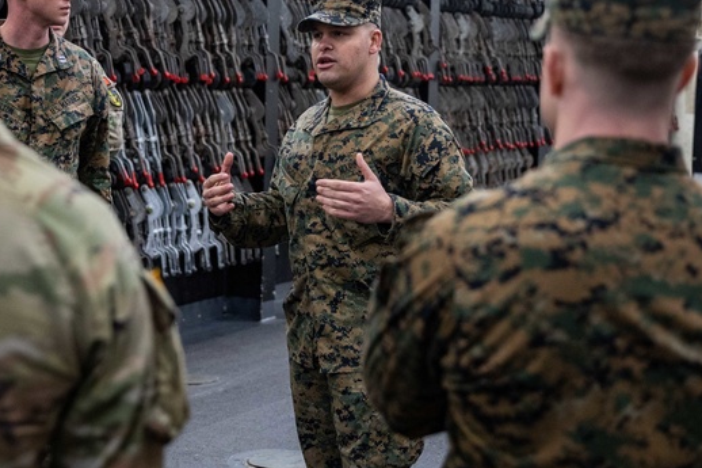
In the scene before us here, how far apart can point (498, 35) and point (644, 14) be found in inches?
411

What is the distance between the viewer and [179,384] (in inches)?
66.4

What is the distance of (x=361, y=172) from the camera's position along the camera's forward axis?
12.3ft

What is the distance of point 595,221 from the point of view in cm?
181

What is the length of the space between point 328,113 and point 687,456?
223 centimetres

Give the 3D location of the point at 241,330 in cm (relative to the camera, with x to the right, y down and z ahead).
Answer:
(-71, 62, 864)

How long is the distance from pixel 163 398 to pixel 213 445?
435cm

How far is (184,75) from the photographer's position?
7981 mm

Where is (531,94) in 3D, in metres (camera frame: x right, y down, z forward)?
(1.76, -1.36, 13.02)

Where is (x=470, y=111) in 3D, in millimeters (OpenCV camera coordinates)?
(1045, -1065, 11656)

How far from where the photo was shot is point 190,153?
26.4 feet

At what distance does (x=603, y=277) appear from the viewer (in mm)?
1788

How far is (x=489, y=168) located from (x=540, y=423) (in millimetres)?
10122

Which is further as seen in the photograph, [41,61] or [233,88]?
[233,88]

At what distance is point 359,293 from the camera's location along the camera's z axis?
3.71 meters

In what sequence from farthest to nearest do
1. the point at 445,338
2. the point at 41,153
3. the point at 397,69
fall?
1. the point at 397,69
2. the point at 41,153
3. the point at 445,338

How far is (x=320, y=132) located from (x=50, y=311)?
2.39m

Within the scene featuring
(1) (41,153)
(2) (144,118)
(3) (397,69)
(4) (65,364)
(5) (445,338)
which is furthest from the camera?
(3) (397,69)

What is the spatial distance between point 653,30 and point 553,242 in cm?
32

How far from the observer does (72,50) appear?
15.7ft

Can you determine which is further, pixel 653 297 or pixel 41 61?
pixel 41 61

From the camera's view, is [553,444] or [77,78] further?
[77,78]

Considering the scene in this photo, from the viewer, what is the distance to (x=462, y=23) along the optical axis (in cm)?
1142
